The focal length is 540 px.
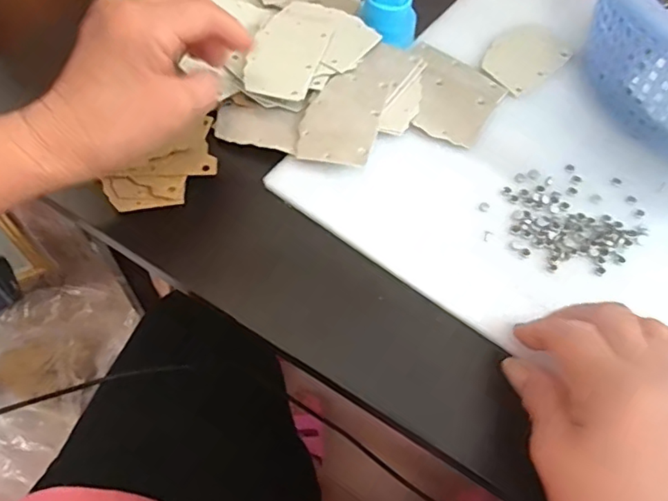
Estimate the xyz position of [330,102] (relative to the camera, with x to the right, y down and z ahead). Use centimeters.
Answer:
(-0.2, -10.8, 39.6)

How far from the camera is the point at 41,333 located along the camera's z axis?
3.471 feet

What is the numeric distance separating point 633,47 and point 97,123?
344 millimetres

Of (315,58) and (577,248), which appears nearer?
(577,248)

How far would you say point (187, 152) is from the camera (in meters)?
0.376

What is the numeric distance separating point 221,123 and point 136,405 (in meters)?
0.314

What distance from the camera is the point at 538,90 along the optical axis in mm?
434

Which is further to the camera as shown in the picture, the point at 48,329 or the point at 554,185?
the point at 48,329

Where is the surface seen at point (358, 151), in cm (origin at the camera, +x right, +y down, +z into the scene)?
(1.7, -6.8, 36.9)

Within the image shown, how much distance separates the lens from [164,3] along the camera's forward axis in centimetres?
28.7

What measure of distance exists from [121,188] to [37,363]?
0.765 meters

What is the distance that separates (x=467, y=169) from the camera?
387mm

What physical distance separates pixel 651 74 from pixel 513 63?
0.110m

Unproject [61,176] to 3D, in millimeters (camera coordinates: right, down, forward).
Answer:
(-143, -39, 284)

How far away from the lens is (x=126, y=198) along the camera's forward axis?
35.9 cm

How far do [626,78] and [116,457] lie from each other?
55.7 cm

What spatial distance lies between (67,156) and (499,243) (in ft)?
0.862

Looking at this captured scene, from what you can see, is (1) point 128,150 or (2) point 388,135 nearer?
(1) point 128,150

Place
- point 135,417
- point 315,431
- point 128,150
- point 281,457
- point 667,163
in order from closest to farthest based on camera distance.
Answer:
1. point 128,150
2. point 667,163
3. point 135,417
4. point 281,457
5. point 315,431

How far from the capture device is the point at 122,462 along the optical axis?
21.22 inches

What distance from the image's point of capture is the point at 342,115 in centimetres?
38.9

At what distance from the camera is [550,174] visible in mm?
390

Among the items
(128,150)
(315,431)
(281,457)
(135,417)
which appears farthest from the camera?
(315,431)
